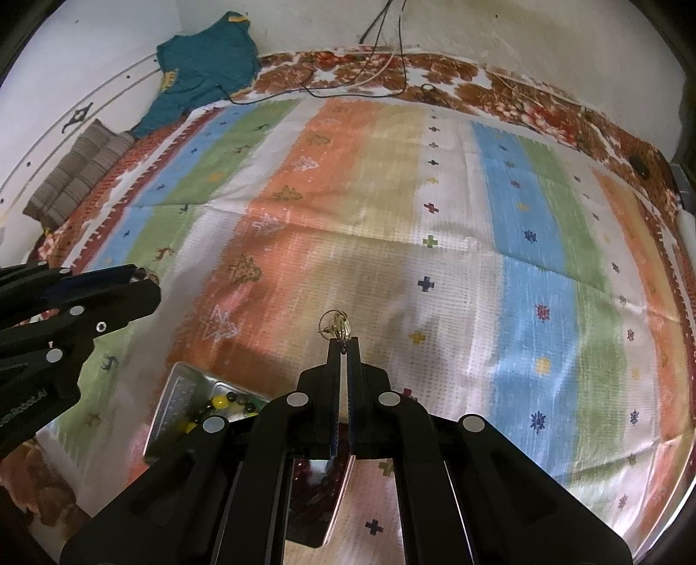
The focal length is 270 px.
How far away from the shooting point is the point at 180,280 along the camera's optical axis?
0.27 m

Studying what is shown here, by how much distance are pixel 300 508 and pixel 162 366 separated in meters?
0.19

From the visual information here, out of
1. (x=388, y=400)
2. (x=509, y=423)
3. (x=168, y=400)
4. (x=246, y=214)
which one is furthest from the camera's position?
(x=246, y=214)

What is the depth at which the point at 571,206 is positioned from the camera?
0.32 m

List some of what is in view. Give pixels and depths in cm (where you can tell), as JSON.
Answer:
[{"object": "striped cushion", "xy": [73, 174]}, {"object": "small gold hoop earring", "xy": [334, 324]}, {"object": "tin", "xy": [178, 400], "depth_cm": 16.1}]

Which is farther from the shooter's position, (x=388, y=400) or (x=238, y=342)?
(x=238, y=342)

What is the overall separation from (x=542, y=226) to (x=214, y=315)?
16.84 inches

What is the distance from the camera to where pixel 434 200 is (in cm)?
32.0

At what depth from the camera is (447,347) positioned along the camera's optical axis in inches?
8.85

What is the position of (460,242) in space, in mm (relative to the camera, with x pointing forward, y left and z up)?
(280, -126, 46)

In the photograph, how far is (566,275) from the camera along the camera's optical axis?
0.26m

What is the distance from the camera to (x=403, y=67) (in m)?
0.58

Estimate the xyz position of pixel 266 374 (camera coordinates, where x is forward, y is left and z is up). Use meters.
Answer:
(0.223, 0.073, -0.082)

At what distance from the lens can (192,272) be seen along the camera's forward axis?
0.28m

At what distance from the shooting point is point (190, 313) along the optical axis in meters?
0.25

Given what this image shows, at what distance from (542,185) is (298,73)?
2.346 feet

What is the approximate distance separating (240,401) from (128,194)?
499 millimetres

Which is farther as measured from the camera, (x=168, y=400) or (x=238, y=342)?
(x=238, y=342)
